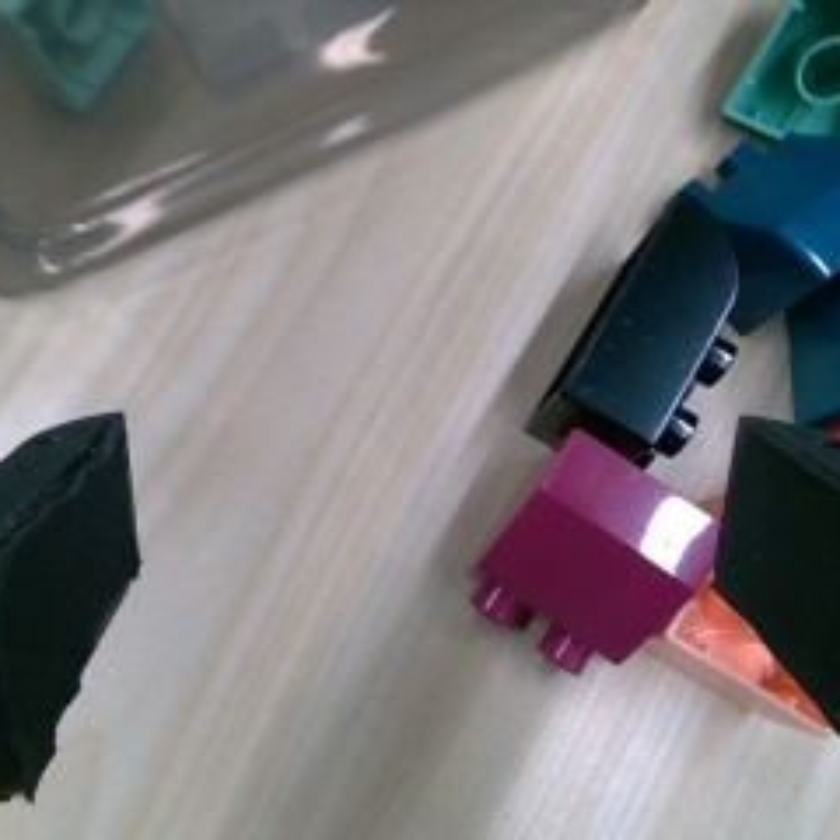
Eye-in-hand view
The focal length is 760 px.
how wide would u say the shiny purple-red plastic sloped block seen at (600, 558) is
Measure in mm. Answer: Around 31 mm
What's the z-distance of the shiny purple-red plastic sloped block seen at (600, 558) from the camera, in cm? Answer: Around 13.2 cm
